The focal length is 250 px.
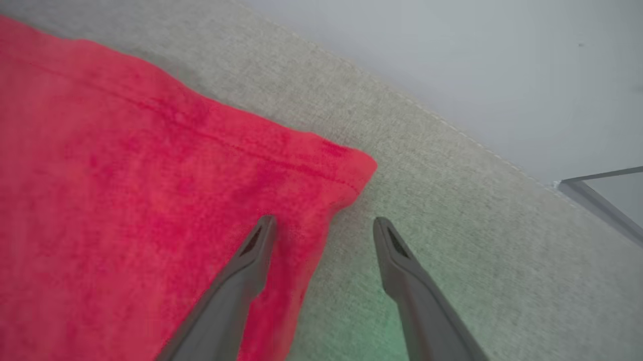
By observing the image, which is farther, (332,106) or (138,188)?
(332,106)

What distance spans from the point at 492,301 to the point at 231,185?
0.151m

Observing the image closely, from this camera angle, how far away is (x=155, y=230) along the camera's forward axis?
0.110m

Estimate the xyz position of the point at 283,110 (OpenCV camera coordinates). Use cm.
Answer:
(-2.1, -3.9, 14.1)

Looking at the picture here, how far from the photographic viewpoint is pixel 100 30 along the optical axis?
135mm

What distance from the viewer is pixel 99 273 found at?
103 millimetres

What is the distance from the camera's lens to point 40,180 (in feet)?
0.348

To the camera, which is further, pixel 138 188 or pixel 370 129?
pixel 370 129

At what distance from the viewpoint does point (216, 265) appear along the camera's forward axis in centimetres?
10.9

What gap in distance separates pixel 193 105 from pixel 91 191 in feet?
0.199

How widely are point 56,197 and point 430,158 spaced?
0.622ft

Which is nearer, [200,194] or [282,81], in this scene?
[200,194]

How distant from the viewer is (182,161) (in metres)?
0.119

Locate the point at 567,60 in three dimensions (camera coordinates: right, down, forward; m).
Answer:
(0.229, -0.110, 0.218)

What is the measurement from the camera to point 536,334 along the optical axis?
0.132m

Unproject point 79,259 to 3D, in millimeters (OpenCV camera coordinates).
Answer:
(-104, 35, 103)

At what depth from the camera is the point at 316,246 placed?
114 mm

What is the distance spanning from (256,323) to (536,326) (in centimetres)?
15.2

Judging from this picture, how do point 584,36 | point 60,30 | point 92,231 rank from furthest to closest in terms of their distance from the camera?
point 584,36
point 60,30
point 92,231

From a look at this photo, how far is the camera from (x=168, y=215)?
112 mm

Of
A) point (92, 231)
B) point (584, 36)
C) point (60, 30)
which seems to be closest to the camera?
point (92, 231)

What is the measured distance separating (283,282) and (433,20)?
0.275 metres

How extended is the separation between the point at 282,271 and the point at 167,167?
7.3 cm
